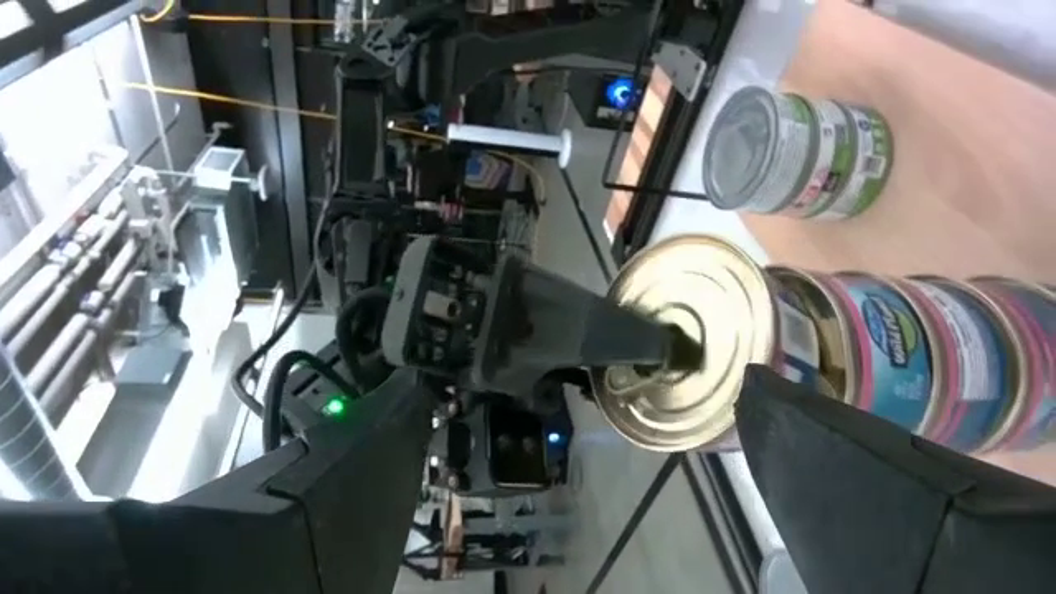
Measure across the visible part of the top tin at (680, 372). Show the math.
Real size ≈ 8.7 cm
Endpoints: (663, 450), (711, 237)
Size in pixels = sqrt((711 - 663)^2 + (450 - 237)^2) = 218 px
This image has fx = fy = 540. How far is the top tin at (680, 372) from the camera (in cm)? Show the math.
Distance = focal length * real size / size in pixels = 540 * 8.7 / 218 = 21.6 cm
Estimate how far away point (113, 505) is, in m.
0.036
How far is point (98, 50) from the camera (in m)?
3.598
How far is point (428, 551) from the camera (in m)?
4.061
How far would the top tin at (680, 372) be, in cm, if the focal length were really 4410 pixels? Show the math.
Distance = focal length * real size / size in pixels = 4410 * 8.7 / 218 = 176.0 cm
